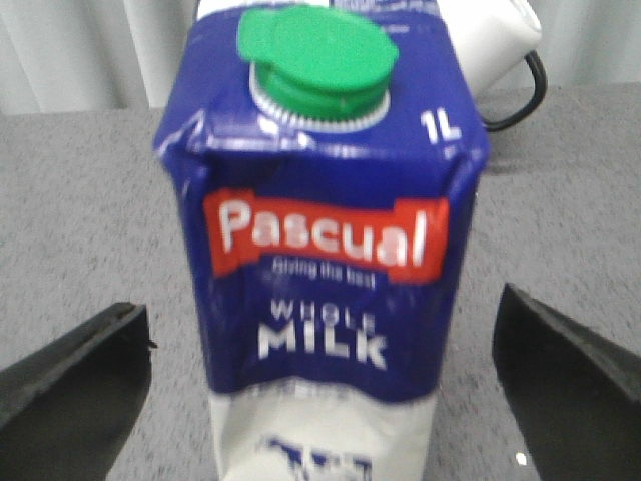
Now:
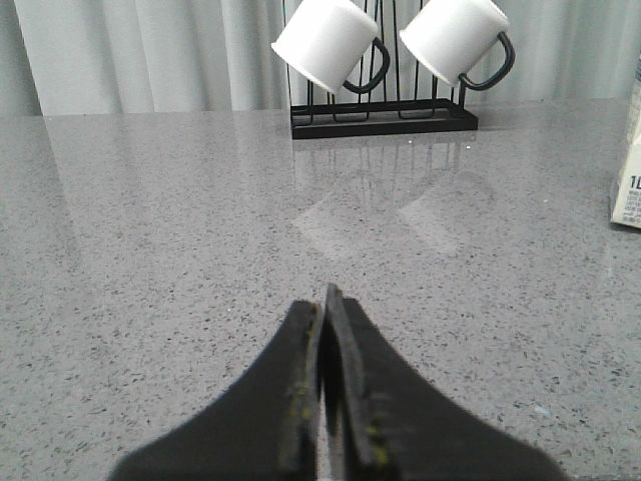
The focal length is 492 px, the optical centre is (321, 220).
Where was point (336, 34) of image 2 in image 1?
hidden
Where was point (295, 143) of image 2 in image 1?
hidden
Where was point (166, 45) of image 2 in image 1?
[40, 27]
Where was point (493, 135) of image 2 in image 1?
[505, 183]
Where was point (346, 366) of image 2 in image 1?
on the gripper
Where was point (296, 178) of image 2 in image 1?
hidden
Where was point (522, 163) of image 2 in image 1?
[555, 270]
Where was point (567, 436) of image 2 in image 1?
out of view
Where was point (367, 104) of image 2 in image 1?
hidden
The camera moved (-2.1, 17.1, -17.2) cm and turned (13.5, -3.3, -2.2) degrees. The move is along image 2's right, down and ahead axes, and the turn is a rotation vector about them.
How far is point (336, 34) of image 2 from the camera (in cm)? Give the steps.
Match in image 1: hidden, so can't triangulate
Depth by eye ≈ 50.8 cm
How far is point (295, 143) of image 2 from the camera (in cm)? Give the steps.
Match in image 1: hidden, so can't triangulate
Depth by eye ≈ 57.1 cm
